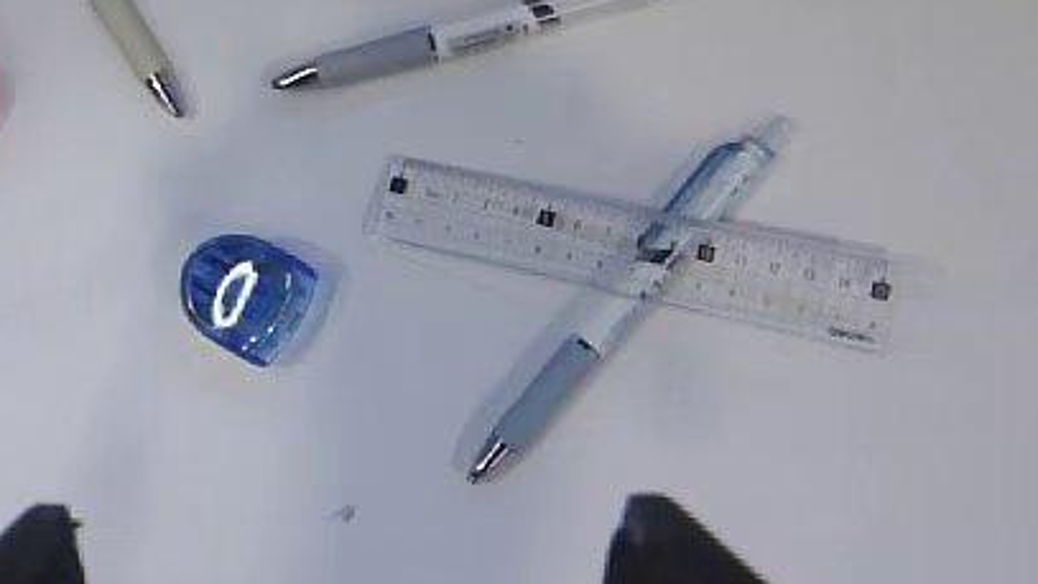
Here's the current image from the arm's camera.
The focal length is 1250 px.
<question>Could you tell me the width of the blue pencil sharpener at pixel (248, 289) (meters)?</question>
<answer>The blue pencil sharpener at pixel (248, 289): about 0.042 meters.</answer>
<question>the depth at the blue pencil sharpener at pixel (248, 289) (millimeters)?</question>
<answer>391 millimeters or so.</answer>
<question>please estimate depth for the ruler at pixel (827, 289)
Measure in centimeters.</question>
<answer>Estimated at 38.0 centimeters.</answer>
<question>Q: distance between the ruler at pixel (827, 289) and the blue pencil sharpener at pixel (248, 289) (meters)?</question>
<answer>Straight line: 0.176 meters.</answer>
